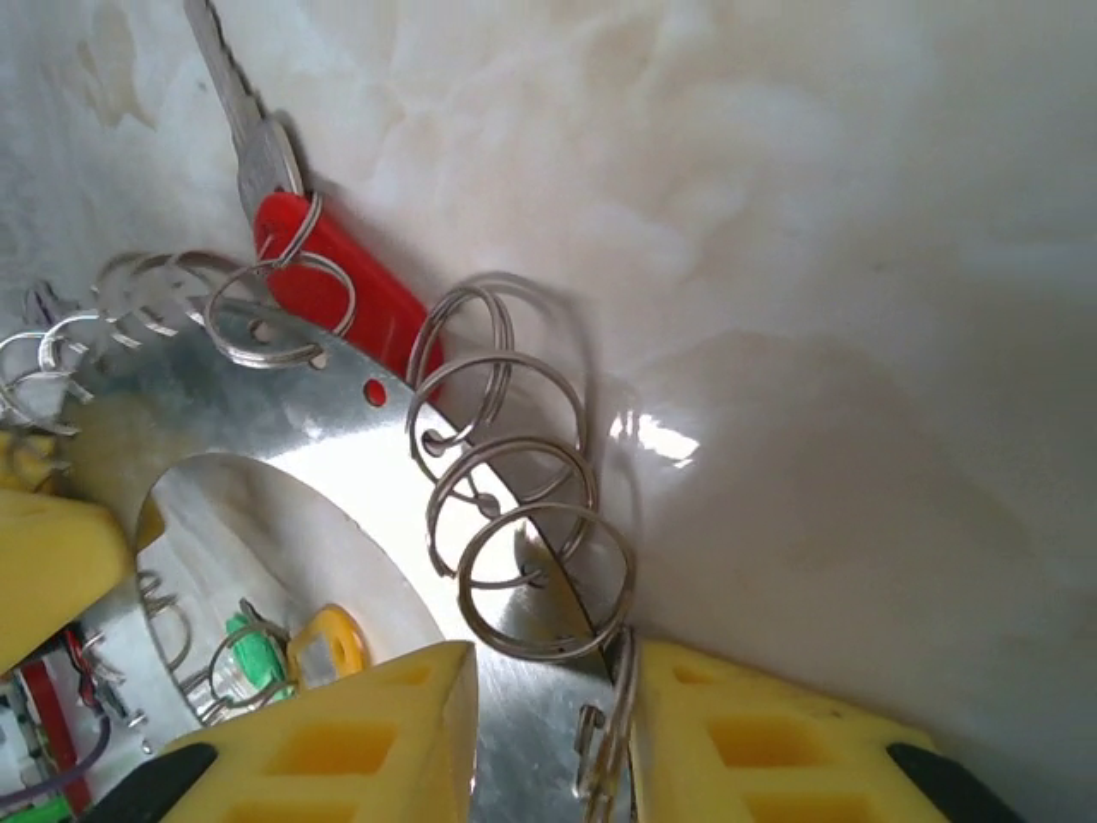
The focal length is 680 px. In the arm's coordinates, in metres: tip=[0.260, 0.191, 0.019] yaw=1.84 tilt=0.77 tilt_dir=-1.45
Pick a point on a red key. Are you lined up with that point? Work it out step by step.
Red key: at (371, 299)
Spot straight below the gripper: (573, 659)
Gap right in the image ≈ -0.042 m
Gap up in the image ≈ 0.046 m
Image right, in the arm's axes = (cos(yaw), sin(yaw)) = (cos(1.84), sin(1.84)) = (-0.266, 0.964)
Image up, in the arm's axes = (-sin(yaw), cos(yaw)) = (-0.964, -0.266)
Move = gap right · image right + gap up · image up = -0.042 · (-0.266, 0.964) + 0.046 · (-0.964, -0.266) = (-0.033, -0.053) m
Goal = tip + move = (0.260, 0.191) + (-0.033, -0.053) = (0.227, 0.138) m
Length of the move = √((-0.033)² + (-0.053)²) = 0.062 m
Lined up (within 0.02 m)? 0.062 ≥ 0.02, so no
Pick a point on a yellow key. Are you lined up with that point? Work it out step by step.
Yellow key: at (328, 648)
Spot straight below the gripper: (573, 659)
Gap right in the image ≈ -0.079 m
Gap up in the image ≈ -0.043 m
Image right, in the arm's axes = (cos(yaw), sin(yaw)) = (cos(1.84), sin(1.84)) = (-0.266, 0.964)
Image up, in the arm's axes = (-sin(yaw), cos(yaw)) = (-0.964, -0.266)
Move = gap right · image right + gap up · image up = -0.079 · (-0.266, 0.964) + (-0.043) · (-0.964, -0.266) = (0.062, -0.065) m
Goal = tip + move = (0.260, 0.191) + (0.062, -0.065) = (0.322, 0.126) m
Length of the move = √(0.062² + (-0.065)²) = 0.090 m
Lined up (within 0.02 m)? 0.090 ≥ 0.02, so no
